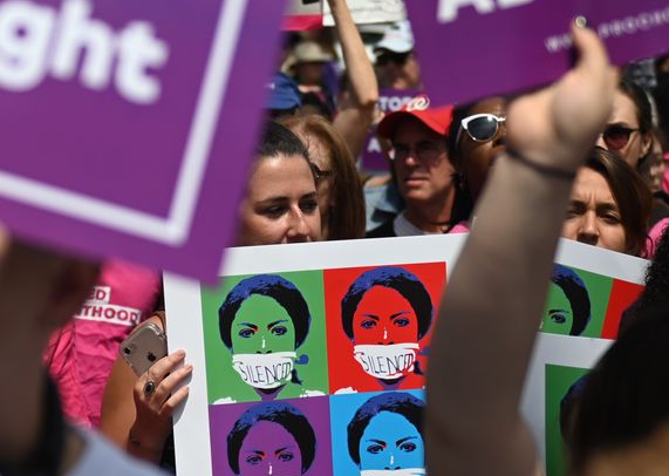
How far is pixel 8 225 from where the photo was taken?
3461mm

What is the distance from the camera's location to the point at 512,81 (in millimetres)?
4480

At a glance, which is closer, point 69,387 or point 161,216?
point 161,216

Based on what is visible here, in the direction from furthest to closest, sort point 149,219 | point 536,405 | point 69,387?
point 69,387 > point 536,405 > point 149,219

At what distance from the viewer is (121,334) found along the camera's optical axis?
8773mm

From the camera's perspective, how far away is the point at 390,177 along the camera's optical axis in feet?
50.5

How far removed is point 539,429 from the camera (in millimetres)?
7010

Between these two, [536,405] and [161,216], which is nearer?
[161,216]

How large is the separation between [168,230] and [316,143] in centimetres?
708

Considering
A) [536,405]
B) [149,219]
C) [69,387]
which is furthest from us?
[69,387]

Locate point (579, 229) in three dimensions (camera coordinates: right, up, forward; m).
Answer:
(0.65, 0.02, 9.76)

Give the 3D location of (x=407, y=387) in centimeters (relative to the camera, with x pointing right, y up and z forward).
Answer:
(16, -33, 807)

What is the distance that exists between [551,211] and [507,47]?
1.43 ft

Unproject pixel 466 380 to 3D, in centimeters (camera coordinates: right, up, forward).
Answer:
(15, -16, 412)

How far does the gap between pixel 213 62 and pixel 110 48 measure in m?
0.10

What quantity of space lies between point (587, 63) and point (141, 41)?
2.93ft

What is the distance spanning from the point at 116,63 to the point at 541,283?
714 millimetres

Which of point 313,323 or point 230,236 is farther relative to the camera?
point 313,323

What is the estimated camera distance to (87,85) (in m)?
3.58

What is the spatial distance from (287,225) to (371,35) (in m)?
12.6

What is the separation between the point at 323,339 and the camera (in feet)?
26.4

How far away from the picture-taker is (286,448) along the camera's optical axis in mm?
7879

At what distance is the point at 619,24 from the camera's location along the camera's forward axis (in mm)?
4530
